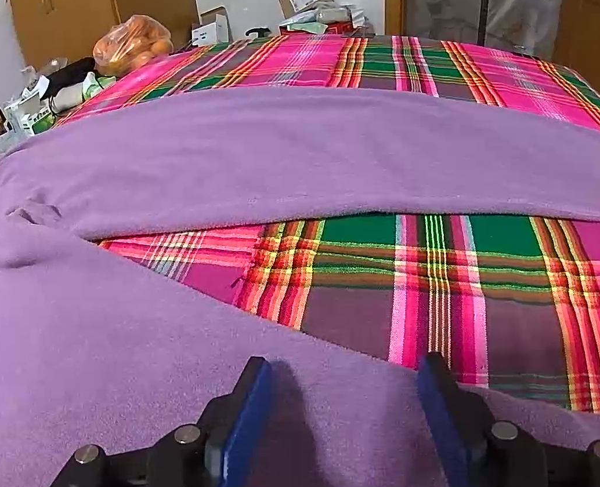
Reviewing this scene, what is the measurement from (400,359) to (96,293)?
0.148 metres

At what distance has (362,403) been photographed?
0.111 m

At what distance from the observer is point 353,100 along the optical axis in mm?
277

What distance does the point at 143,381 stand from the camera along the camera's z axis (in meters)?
0.127

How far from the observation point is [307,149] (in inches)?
9.09

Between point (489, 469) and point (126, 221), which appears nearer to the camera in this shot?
point (489, 469)

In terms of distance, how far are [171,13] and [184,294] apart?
67.95 inches

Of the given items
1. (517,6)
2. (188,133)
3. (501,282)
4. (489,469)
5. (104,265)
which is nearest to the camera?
(489,469)

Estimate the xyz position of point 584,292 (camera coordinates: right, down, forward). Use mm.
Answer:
(135, 21, 129)

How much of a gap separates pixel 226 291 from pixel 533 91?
0.379 metres

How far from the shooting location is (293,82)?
34.5 cm

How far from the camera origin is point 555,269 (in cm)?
14.2

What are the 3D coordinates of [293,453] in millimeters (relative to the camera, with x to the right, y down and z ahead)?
(-4, 68, 102)

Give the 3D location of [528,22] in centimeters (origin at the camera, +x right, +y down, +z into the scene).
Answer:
(106.3, -113.1, 122.7)

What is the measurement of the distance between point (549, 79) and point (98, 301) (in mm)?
524

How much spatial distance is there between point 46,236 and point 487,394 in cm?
24.8

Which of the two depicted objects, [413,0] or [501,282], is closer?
[501,282]

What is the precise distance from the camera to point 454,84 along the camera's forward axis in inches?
12.45

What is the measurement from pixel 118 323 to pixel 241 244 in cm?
7.4

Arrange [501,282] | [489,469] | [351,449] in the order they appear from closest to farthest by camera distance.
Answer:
[489,469], [351,449], [501,282]

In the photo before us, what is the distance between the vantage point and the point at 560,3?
106.1 cm

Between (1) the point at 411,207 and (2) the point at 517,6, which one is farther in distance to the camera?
(2) the point at 517,6

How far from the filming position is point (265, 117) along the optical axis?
272 millimetres
